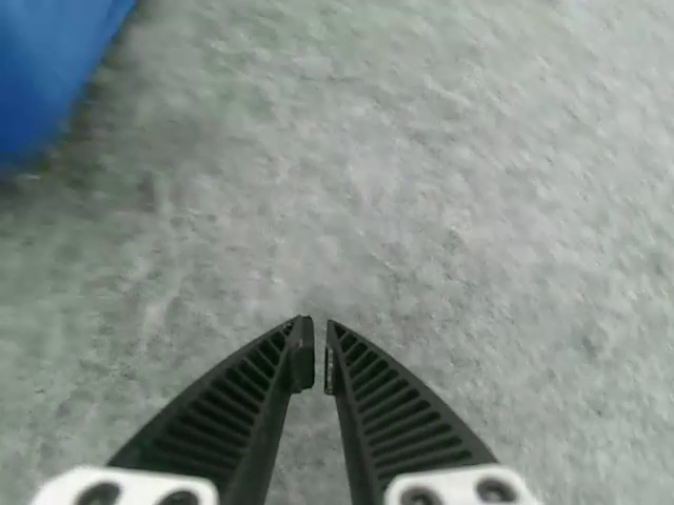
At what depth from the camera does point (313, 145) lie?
196 mm

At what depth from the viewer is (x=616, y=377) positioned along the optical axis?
21.9 cm

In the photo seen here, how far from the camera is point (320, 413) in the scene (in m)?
0.164

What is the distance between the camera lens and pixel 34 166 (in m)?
0.155

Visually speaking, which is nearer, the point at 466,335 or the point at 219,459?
the point at 219,459

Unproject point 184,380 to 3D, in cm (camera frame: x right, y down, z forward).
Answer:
(-4.6, 4.2, 15.2)

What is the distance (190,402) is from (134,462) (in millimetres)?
17

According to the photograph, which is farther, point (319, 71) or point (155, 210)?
point (319, 71)

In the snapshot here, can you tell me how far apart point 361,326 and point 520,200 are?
0.355 ft

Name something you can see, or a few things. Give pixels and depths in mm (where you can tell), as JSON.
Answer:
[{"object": "blue shirt", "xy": [47, 63]}, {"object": "grey table", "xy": [453, 189], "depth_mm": 216}]

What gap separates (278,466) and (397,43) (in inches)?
7.57

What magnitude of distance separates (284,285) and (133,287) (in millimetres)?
50

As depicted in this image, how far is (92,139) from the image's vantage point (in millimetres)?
165

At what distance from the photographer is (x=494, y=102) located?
0.245m

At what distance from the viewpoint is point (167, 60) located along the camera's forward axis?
185mm

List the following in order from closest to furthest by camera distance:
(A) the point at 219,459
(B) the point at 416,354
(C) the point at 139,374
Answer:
(A) the point at 219,459 < (C) the point at 139,374 < (B) the point at 416,354

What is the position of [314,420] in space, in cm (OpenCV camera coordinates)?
(-0.6, 5.9, 16.2)

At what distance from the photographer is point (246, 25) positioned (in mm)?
203
